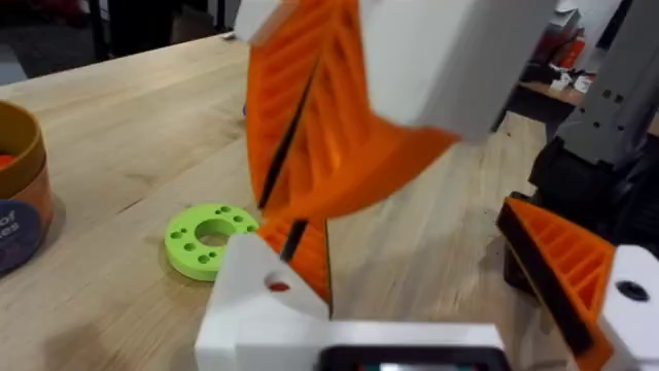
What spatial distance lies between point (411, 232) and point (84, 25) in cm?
318.9

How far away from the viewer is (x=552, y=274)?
12.4 cm

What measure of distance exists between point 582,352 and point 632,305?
19 millimetres

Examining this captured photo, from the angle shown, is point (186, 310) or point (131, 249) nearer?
point (186, 310)

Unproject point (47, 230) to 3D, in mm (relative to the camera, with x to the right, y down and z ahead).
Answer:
(-242, 36, 325)

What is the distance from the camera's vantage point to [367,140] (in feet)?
0.35

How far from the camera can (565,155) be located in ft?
1.31

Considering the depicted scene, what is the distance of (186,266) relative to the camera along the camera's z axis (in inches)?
12.59

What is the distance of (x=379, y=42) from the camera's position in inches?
3.75

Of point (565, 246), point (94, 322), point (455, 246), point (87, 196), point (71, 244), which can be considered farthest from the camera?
point (455, 246)

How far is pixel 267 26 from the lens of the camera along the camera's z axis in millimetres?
139

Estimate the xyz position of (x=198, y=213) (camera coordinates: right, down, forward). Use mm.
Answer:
(-127, 24, 370)

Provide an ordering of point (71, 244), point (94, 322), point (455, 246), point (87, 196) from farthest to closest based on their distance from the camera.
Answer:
point (455, 246), point (87, 196), point (71, 244), point (94, 322)

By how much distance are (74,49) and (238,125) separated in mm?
2443

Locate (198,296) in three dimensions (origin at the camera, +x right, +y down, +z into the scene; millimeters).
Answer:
(-109, 91, 319)

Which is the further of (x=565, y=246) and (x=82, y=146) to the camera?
(x=82, y=146)

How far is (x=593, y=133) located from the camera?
0.37 metres

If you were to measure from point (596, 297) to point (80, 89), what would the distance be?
2.147ft

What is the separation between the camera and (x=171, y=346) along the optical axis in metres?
0.28

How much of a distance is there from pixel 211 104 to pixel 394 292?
0.42 meters

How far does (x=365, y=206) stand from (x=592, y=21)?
2.12 m

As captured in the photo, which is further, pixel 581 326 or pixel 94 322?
pixel 94 322

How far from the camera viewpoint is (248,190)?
17.62 inches
